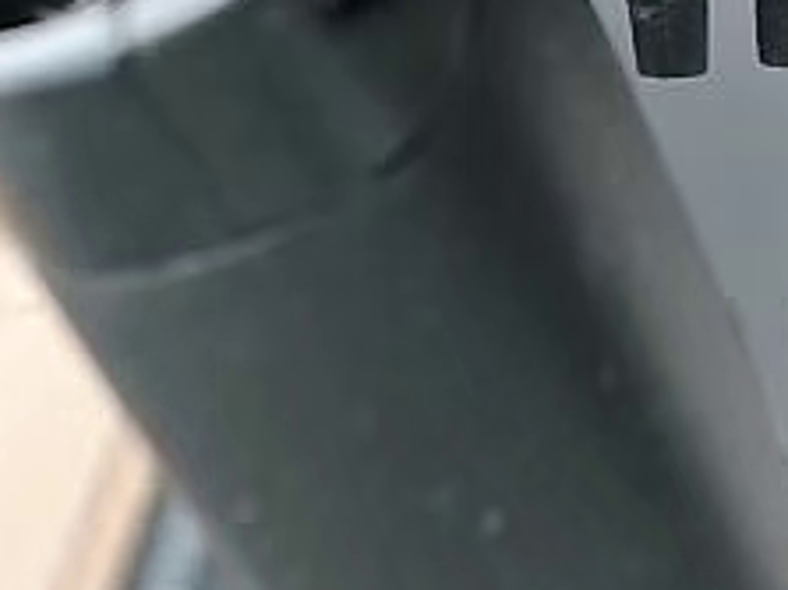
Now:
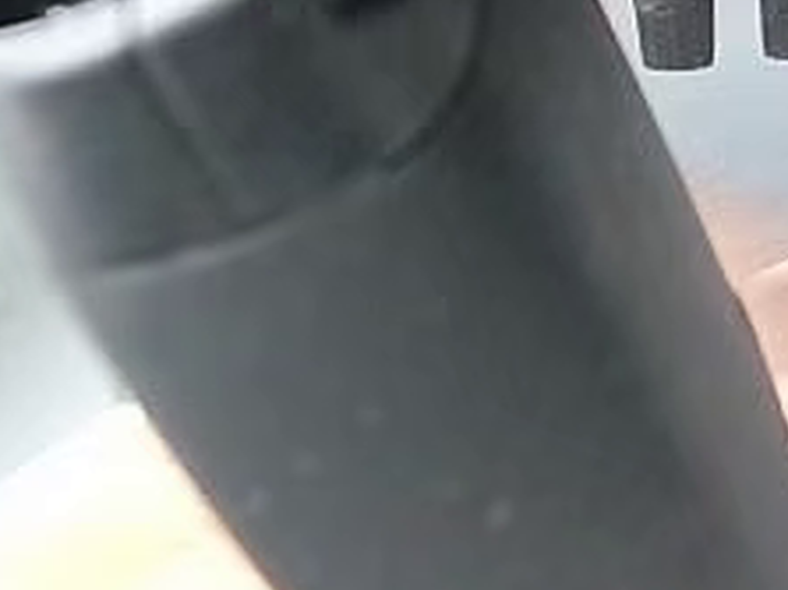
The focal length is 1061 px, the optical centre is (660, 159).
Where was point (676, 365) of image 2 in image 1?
on the gripper
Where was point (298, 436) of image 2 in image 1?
on the gripper
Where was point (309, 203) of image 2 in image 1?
on the gripper
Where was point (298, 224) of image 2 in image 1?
on the gripper
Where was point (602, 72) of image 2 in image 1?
on the gripper
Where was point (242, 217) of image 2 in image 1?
on the gripper
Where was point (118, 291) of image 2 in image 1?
on the gripper
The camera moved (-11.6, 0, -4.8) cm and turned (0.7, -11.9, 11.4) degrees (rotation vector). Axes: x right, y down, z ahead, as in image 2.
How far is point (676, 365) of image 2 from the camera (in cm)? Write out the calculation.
In image 1: it moves with the camera, so can't triangulate
Depth ≈ 7.8 cm
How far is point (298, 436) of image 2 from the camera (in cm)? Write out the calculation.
In image 1: it moves with the camera, so can't triangulate
Depth ≈ 6.8 cm
